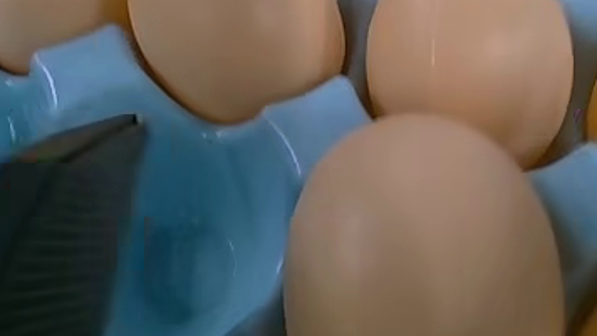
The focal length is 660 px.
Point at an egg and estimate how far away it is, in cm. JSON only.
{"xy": [423, 291], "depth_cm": 8.7}
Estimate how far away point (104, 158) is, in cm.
8.4
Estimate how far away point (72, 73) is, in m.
0.126
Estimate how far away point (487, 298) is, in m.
0.088
